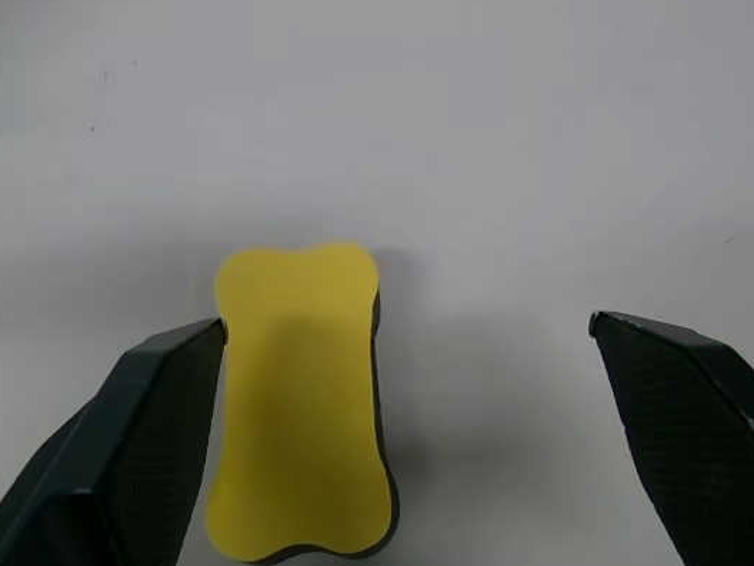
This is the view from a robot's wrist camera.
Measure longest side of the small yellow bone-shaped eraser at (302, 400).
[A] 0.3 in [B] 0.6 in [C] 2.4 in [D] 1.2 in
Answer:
[C]
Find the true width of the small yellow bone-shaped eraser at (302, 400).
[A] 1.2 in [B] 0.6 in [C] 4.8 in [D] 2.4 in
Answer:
[A]
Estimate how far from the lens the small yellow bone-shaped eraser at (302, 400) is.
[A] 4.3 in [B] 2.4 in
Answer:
[A]
